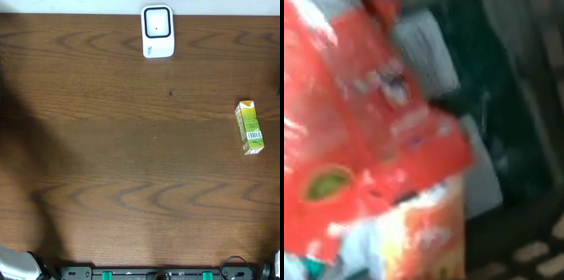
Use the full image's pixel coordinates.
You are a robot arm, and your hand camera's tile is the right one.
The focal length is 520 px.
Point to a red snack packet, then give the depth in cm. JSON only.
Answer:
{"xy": [294, 90], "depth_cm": 24.8}

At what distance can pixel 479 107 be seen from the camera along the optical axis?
0.339 meters

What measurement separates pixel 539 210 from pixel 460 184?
0.077 meters

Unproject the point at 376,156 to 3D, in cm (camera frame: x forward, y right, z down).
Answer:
(26.9, -2.5, 0.8)

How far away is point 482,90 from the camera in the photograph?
0.340 m

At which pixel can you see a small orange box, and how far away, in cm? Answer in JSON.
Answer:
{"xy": [420, 238], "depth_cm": 29.6}

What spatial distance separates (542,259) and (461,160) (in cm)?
8.5

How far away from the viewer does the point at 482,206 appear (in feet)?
1.128

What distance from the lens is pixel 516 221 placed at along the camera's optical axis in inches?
13.88

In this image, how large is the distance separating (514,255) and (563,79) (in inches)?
4.45

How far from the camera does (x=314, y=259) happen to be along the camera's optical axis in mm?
296

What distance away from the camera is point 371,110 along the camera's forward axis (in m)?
0.260

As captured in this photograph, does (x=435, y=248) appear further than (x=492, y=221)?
No

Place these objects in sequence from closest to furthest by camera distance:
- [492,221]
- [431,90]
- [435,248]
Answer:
[435,248] < [431,90] < [492,221]

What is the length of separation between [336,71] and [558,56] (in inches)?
6.12

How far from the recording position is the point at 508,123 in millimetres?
349

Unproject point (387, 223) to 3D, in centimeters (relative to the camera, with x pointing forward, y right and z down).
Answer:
(29.1, -2.1, 4.5)

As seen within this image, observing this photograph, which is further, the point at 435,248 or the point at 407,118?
the point at 435,248

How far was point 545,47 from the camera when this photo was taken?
0.348 metres
